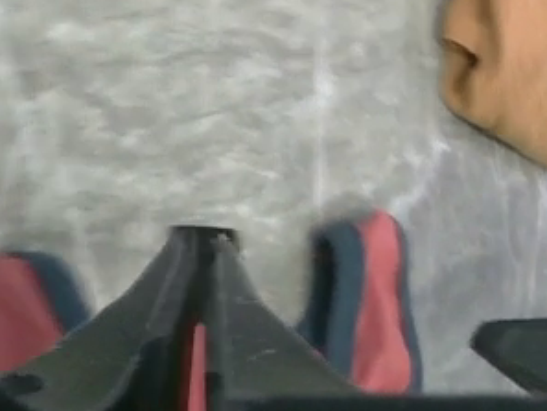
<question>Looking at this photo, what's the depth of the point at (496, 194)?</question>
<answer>I'd estimate 20.8 inches.</answer>
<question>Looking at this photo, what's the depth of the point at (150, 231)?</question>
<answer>I'd estimate 11.1 inches.</answer>
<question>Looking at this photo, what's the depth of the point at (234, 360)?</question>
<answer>I'd estimate 3.3 inches.</answer>
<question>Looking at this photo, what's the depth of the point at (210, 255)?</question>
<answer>I'd estimate 5.2 inches.</answer>
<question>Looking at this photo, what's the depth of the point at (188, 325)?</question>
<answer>I'd estimate 3.9 inches.</answer>
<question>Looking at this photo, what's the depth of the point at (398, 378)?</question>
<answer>I'd estimate 13.6 inches.</answer>
